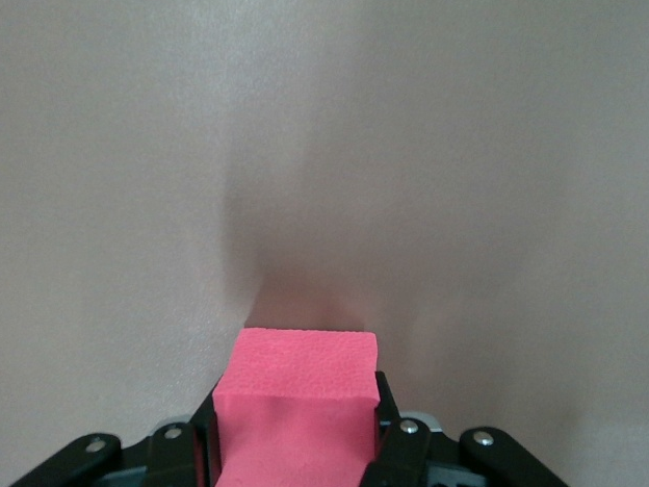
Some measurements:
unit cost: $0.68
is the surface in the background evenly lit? no, there are soft shadows across it, mostly around the middle and right.
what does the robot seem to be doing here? gripping and holding a block
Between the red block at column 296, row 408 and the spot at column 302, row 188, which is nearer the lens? The red block at column 296, row 408.
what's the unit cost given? the unit cost is $0.68.
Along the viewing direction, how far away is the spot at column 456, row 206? ~176 millimeters.
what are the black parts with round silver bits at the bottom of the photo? they look like the gripper's fingers, held together with screws.
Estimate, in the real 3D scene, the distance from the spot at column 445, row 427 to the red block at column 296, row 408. ~107 millimeters.
